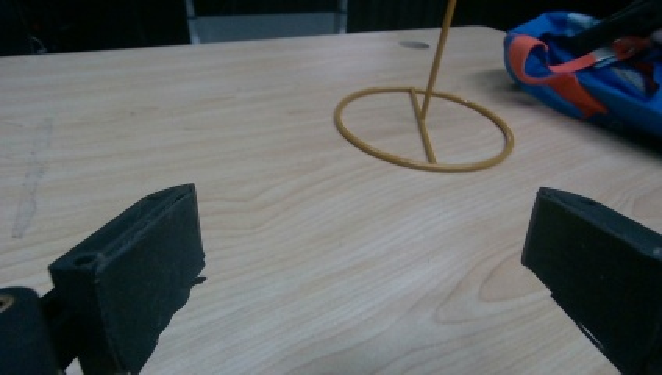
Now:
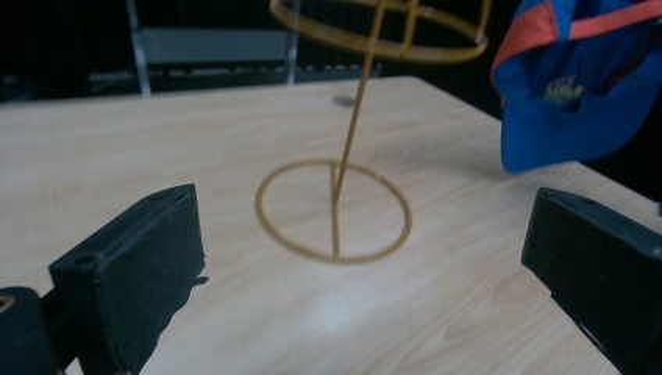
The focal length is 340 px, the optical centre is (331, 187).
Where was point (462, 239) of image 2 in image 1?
[577, 157]
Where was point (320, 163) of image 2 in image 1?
[398, 90]
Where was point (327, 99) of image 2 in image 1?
[393, 43]
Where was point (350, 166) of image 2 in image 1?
[433, 93]
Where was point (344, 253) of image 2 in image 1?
[441, 163]
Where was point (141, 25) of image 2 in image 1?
[196, 13]
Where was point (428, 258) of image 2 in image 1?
[540, 171]
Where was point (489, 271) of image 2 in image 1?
[620, 185]
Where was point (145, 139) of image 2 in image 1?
[215, 73]
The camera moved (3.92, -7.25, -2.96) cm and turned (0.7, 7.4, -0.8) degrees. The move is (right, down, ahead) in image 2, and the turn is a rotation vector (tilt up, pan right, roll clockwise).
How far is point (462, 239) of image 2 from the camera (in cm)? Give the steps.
Same point in image 1: (577, 157)
Lens distortion: small
With the camera's turn undone = (577, 157) rotated by (-0.7, -7.4, 0.8) degrees = (516, 166)
Disparity in y = 166 - 239 = -73 px
Pixels from centre = 166 - 187 = -21 px
Depth = (focal length · move down - pixels from centre · move ahead) / disparity = (340 · (-7.25) - (-21) · (-2.96)) / (-73) = (-2465 - 62.16) / (-73) = -2527.16 / (-73) = 34.6 cm
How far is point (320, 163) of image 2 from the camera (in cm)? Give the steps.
Same point in image 1: (398, 90)
Lens distortion: small
With the camera's turn undone = (398, 90) rotated by (-0.7, -7.4, 0.8) degrees = (354, 97)
Disparity in y = 97 - 163 = -66 px
Pixels from centre = 97 - 187 = -90 px
Depth = (focal length · move down - pixels from centre · move ahead) / disparity = (340 · (-7.25) - (-90) · (-2.96)) / (-66) = (-2465 - 266.4) / (-66) = -2731.4 / (-66) = 41.4 cm
